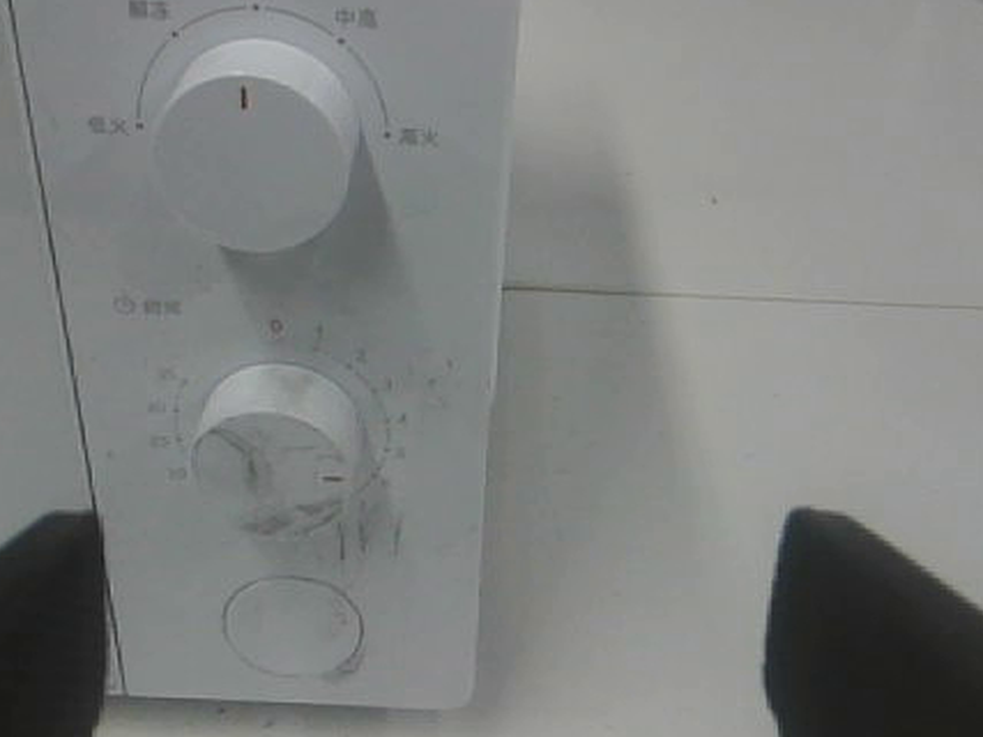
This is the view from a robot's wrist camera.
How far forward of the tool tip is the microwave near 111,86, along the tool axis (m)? 0.121 metres
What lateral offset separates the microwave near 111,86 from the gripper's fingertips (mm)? 61 millimetres to the left
